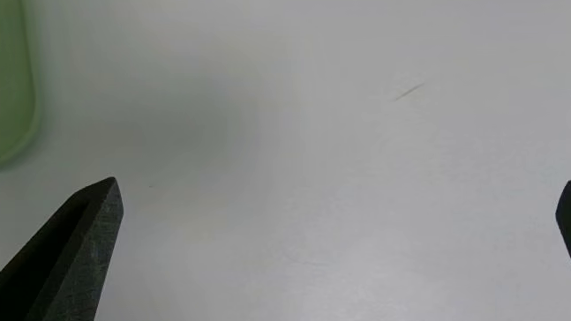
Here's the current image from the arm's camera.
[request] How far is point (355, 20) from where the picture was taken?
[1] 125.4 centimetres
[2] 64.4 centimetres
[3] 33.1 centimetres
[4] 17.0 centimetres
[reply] [3] 33.1 centimetres
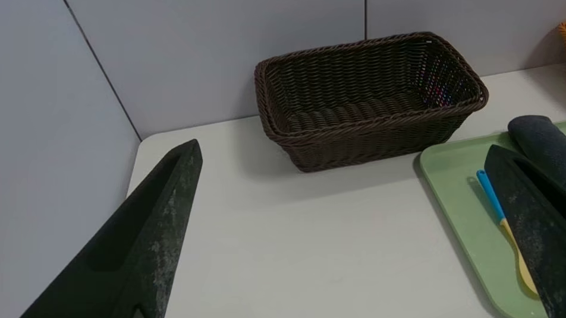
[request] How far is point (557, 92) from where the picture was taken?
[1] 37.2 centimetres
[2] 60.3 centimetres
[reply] [2] 60.3 centimetres
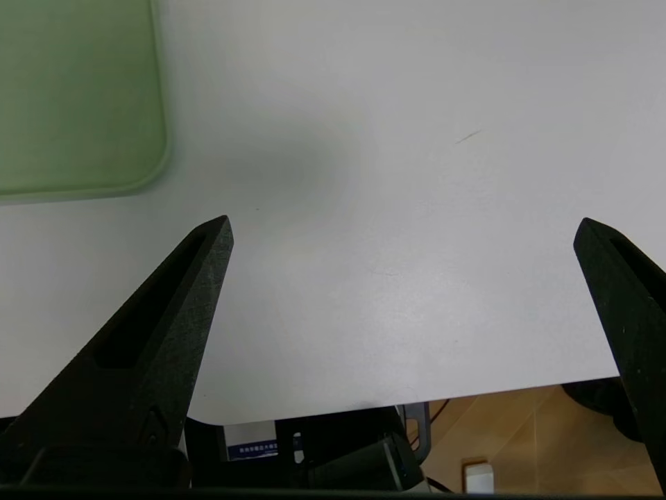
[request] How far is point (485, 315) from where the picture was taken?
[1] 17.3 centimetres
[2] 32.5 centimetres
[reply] [2] 32.5 centimetres
